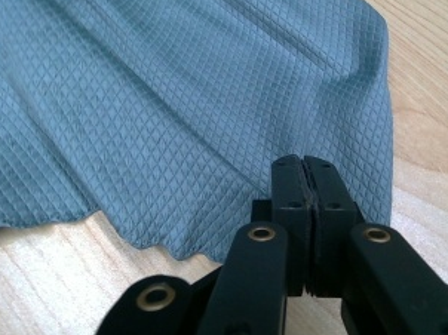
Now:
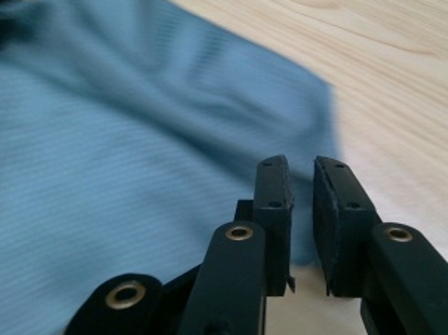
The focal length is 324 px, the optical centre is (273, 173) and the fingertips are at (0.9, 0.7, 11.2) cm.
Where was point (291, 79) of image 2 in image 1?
[343, 7]
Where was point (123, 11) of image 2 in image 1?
out of view
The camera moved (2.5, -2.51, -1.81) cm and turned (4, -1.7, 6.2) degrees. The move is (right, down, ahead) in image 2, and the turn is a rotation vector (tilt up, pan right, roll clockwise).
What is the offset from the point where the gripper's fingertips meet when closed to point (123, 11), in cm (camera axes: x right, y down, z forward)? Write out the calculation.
Match in image 1: out of view, so can't triangulate
Estimated depth ≈ 17.6 cm
Right of the camera = (x − centre x) × depth ÷ focal length = (123 − 273) × 17.6 ÷ 324 = -8.1 cm
Down from the camera = (y − centre y) × depth ÷ focal length = (11 − 173) × 17.6 ÷ 324 = -8.8 cm
From the fingertips = (right, down, depth) − fingertips = (-8.1, -8.8, 17.6) − (0.9, 0.7, 11.2) = (-9.0, -9.5, 6.4) cm
Is that point where the fingertips would close? no
